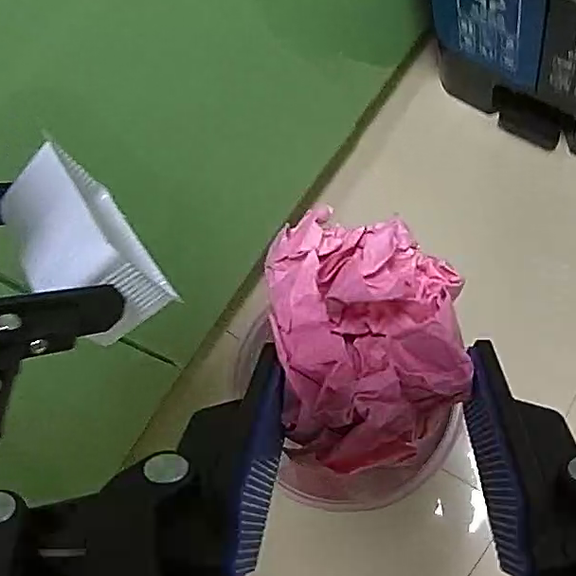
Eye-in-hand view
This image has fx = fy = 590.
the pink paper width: 38 millimetres
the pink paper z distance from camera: 118 millimetres
